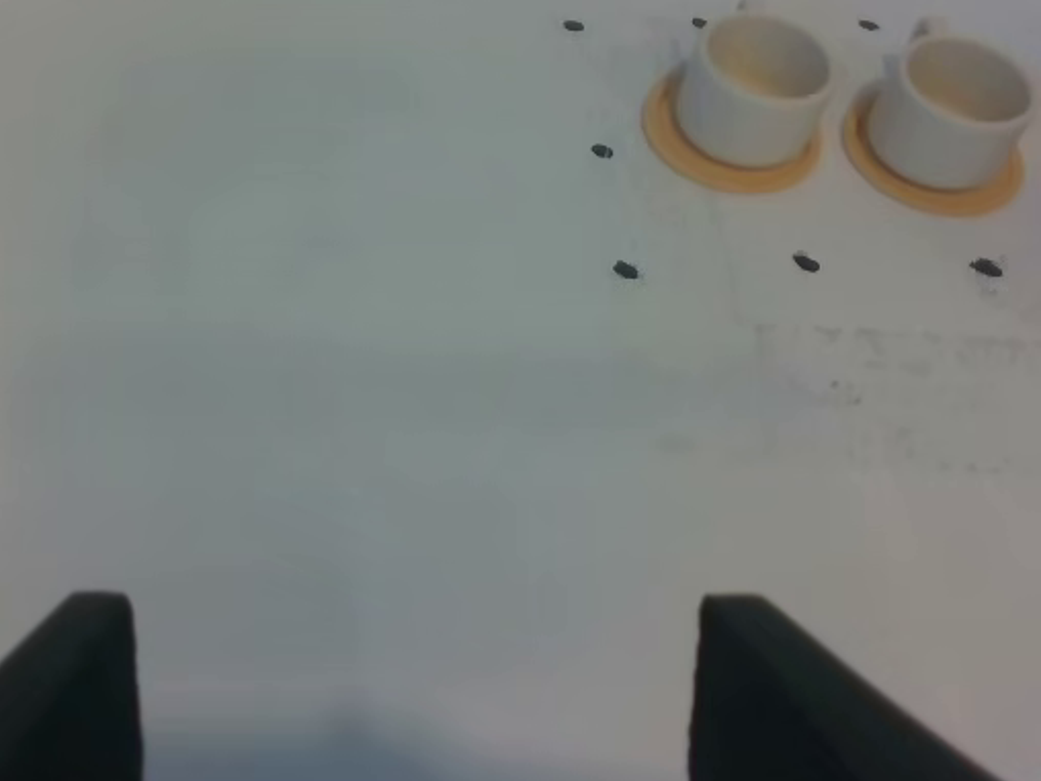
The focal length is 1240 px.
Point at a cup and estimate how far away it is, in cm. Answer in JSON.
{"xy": [955, 103], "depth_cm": 45.7}
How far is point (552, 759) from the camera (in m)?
0.314
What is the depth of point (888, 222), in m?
0.441
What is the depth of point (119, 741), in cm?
11.4
